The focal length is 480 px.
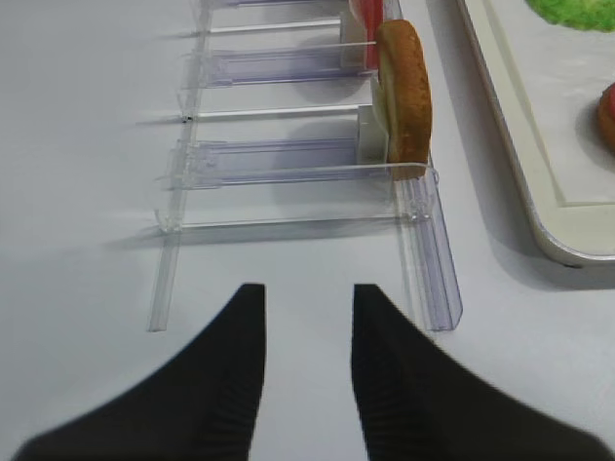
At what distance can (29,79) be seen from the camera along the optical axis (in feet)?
1.370

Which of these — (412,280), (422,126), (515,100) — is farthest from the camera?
(515,100)

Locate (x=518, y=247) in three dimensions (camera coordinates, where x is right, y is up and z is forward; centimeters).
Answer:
(13.4, -1.0, 30.6)

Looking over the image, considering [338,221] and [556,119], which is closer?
[338,221]

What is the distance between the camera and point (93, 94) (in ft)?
1.320

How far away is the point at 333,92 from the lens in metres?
0.387

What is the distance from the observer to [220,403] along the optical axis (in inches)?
2.67

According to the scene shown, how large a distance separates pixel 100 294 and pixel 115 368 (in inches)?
1.98

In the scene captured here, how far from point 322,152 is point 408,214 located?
8.2cm

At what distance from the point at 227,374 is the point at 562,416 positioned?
24.1cm

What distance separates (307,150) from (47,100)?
0.753 ft

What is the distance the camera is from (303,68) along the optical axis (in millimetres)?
404

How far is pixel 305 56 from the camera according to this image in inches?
16.22

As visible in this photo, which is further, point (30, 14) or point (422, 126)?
point (30, 14)

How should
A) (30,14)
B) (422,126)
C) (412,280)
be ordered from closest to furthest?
1. (422,126)
2. (412,280)
3. (30,14)

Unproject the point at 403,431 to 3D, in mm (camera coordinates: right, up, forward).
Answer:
(14, -29, 70)

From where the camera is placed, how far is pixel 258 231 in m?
0.323

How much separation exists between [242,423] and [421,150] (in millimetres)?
220

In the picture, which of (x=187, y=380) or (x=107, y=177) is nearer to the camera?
(x=187, y=380)

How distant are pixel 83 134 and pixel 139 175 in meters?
0.069

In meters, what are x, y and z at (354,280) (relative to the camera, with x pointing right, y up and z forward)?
(0.029, -0.031, 0.300)

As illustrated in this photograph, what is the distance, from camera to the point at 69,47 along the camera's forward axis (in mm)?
437

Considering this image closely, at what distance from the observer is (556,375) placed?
265mm
